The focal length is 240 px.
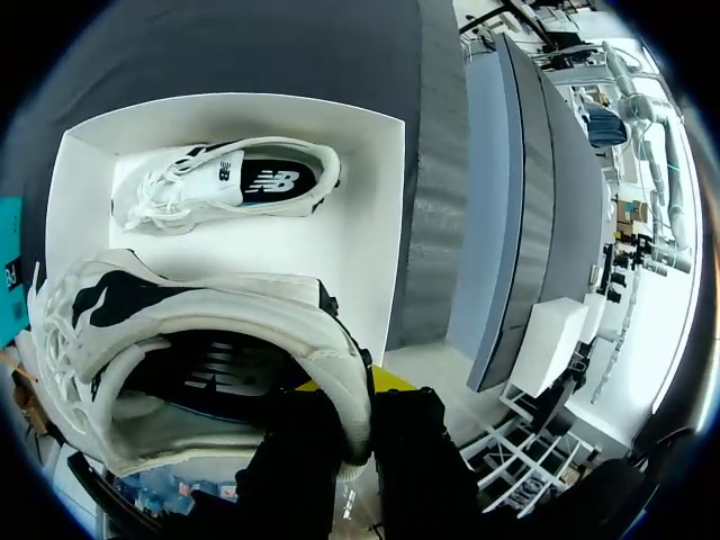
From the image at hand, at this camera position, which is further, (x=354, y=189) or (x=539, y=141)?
(x=539, y=141)

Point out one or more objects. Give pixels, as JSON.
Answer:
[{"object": "sneaker", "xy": [204, 326]}, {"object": "shoebox", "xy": [360, 259]}]

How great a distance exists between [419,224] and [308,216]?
0.183m

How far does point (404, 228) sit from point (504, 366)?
62.4cm

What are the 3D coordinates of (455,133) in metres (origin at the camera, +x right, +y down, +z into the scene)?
(0.186, -0.273, 0.368)

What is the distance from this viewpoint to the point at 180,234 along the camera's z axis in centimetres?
24.6

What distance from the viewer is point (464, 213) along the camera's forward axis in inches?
16.15

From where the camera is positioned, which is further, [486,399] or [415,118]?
[486,399]

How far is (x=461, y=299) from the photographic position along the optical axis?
0.532 m

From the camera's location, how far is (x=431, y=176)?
1.207 feet

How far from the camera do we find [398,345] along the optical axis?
42.3 centimetres

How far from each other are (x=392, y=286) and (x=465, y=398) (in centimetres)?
240.7

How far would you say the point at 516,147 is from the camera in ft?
1.592

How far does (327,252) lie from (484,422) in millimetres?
3372

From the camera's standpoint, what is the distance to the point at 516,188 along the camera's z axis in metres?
0.509

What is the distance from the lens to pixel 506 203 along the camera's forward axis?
0.542 metres

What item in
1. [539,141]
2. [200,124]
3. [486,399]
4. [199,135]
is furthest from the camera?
[486,399]

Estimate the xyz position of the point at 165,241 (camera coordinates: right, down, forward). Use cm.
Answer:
(-25.9, -4.7, 24.1)
